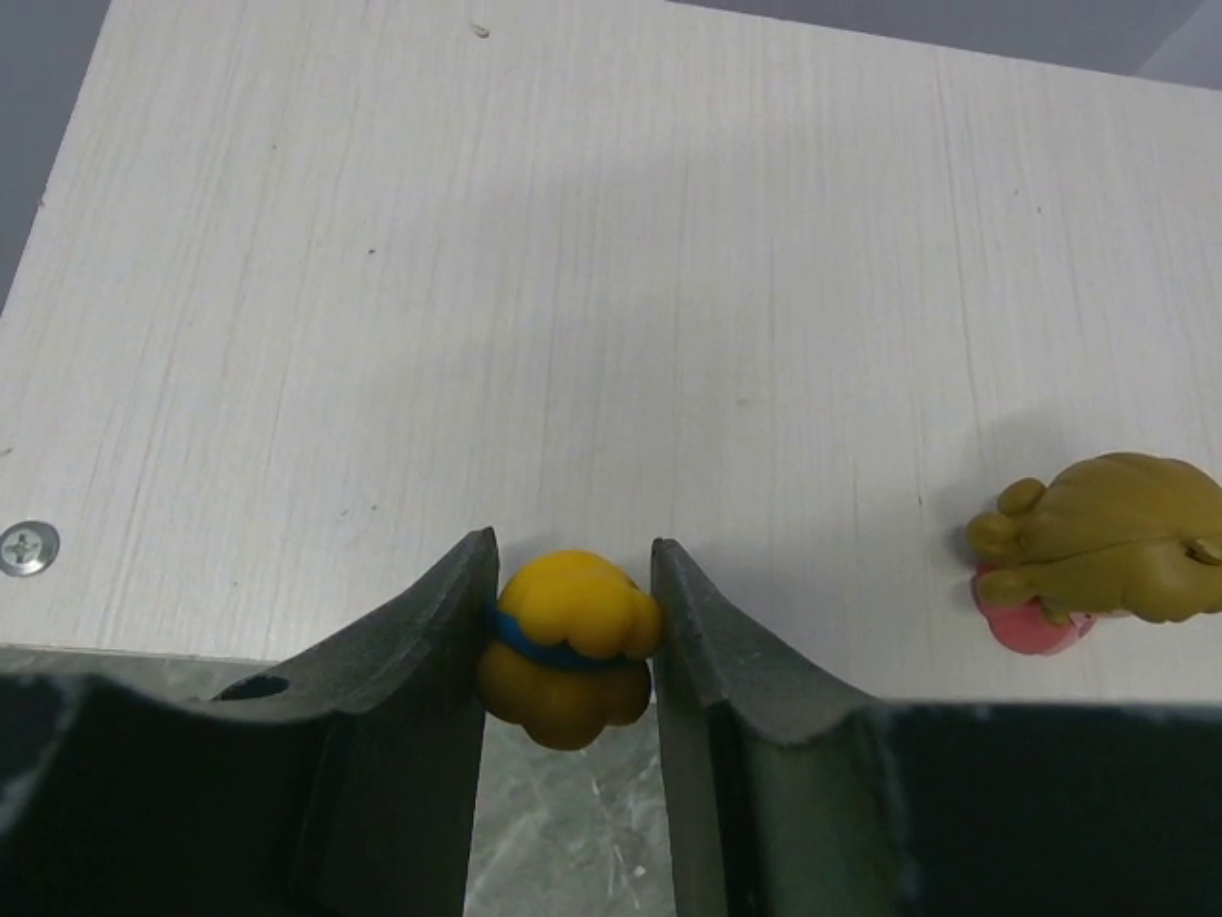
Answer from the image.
The yellow-blue toy has a width of 27 millimeters.
From where the picture was taken, the brown figurine is about 139 millimeters away.
